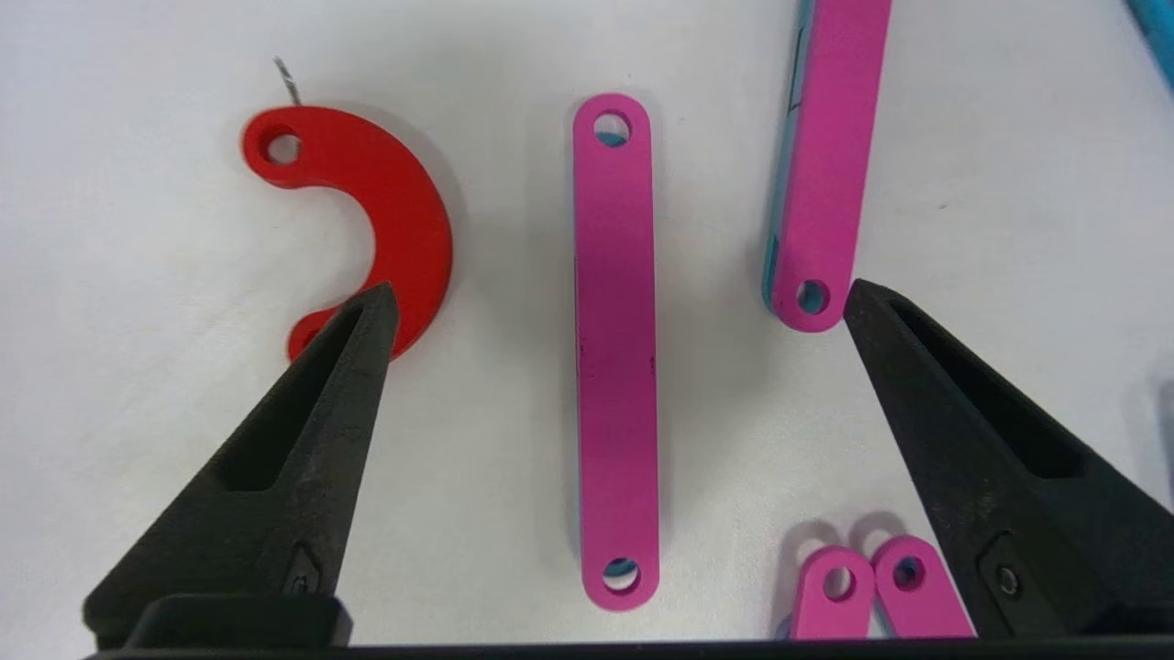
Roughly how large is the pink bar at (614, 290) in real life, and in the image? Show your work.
Physical span ≈ 13.0 cm
Opposite edges: (612, 93), (619, 609)
Apparent span = sqrt((619 - 612)^2 + (609 - 93)^2) = 516 px
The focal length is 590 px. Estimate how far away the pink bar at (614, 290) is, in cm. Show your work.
Depth = focal length * physical span / apparent span = 590 * 13.0 / 516 = 14.9 cm
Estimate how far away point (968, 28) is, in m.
0.17
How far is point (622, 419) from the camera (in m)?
0.15
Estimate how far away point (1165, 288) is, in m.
0.18
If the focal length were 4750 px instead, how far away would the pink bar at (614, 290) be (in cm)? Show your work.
Depth = focal length * physical span / apparent span = 4750 * 13.0 / 516 = 119.7 cm
